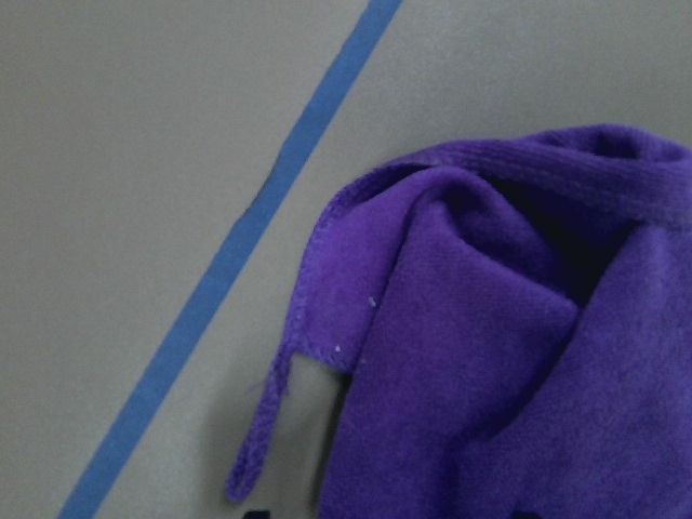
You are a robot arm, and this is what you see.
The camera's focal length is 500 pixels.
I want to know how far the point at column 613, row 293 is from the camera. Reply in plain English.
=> I'd estimate 5.3 inches.
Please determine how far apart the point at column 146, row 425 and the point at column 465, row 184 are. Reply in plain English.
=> Estimated: 5.0 inches.
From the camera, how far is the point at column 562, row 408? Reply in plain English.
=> Around 5.4 inches.
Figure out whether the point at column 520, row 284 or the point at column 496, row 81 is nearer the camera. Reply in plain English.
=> The point at column 520, row 284, it seems.
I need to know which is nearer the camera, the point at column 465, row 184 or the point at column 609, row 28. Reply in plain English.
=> The closer one is the point at column 465, row 184.
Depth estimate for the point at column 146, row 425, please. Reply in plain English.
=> I'd estimate 6.4 inches.
